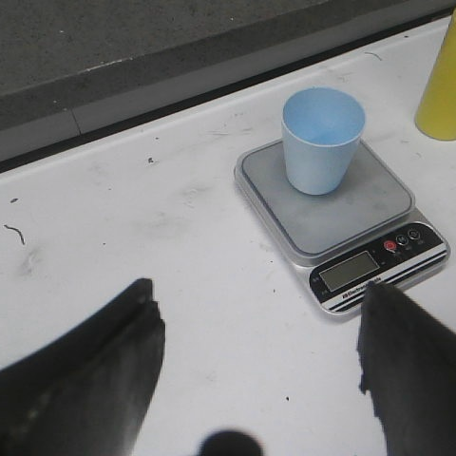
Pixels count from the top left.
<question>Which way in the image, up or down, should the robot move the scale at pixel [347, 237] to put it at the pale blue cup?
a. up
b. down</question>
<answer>a.</answer>
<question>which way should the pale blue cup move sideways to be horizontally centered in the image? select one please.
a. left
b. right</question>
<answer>a.</answer>
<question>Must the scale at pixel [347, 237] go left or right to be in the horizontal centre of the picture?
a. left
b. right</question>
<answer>a.</answer>
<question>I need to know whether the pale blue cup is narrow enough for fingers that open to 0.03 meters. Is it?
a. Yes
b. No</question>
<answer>b.</answer>
